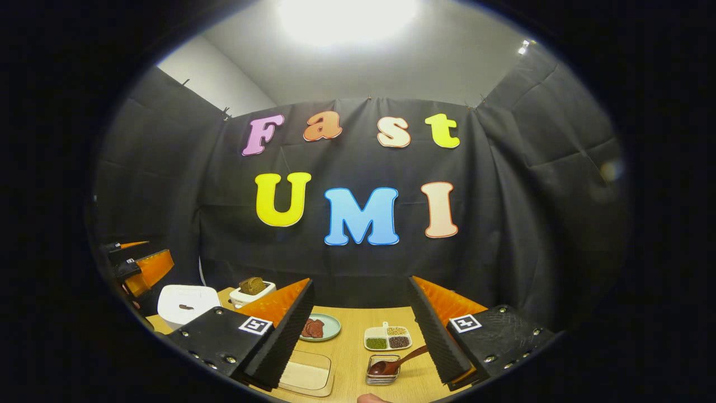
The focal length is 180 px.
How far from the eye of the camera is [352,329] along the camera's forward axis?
21.30 inches

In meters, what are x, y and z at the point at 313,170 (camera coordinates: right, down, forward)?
(-0.258, -0.218, 0.970)

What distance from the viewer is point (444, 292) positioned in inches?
4.31

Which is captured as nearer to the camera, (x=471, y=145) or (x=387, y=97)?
(x=471, y=145)

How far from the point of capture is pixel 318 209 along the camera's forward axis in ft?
3.024

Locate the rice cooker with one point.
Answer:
[183,303]

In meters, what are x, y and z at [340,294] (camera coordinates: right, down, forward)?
(-0.098, 0.528, 0.819)

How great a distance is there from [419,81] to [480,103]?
169.2cm

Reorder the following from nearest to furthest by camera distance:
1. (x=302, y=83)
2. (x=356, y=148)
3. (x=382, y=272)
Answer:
(x=382, y=272)
(x=356, y=148)
(x=302, y=83)

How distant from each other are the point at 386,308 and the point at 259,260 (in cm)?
76.2

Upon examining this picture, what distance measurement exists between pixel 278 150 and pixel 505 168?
1.321 metres

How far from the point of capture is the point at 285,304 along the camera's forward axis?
0.098 meters

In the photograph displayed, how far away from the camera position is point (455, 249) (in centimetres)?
79.2

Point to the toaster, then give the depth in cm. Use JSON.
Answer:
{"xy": [251, 292], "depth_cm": 51.9}

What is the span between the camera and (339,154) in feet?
3.209

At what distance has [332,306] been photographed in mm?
808

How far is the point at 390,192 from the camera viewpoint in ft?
2.968

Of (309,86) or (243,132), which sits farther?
(309,86)

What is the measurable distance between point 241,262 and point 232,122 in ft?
4.288
